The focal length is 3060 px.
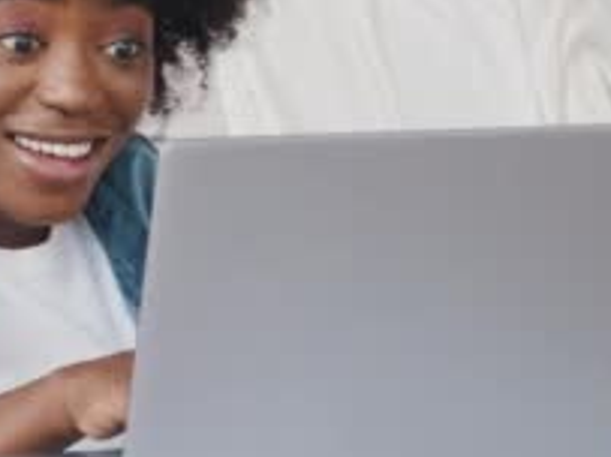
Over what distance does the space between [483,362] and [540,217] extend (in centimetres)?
7

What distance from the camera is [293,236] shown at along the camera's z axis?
138cm

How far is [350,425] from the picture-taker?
1435 mm

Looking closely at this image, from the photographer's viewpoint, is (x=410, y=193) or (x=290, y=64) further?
(x=290, y=64)

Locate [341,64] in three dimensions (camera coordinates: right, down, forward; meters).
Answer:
(0.04, -0.16, 3.06)

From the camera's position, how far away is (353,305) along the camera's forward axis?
1411mm

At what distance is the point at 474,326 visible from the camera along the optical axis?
145 centimetres

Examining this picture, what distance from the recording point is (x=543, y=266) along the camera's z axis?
147cm

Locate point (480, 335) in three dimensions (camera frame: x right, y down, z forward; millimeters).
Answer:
(83, 51, 1456)

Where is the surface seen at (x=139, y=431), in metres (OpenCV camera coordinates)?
(-0.07, 0.09, 1.38)

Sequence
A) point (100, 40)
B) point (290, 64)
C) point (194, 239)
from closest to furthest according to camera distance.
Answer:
1. point (194, 239)
2. point (100, 40)
3. point (290, 64)

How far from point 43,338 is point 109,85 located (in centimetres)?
18

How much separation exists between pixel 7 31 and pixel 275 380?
0.38 m

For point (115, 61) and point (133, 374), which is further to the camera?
point (115, 61)

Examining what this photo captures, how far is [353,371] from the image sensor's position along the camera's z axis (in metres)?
1.42

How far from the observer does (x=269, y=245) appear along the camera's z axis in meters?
1.38

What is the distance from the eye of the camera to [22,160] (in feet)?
5.59

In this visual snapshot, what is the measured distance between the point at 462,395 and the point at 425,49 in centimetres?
170

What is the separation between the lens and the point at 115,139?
172cm

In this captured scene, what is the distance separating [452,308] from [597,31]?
1852 mm

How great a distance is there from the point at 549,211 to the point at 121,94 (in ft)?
1.10

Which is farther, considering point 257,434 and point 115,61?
point 115,61

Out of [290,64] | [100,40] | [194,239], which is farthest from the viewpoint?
[290,64]
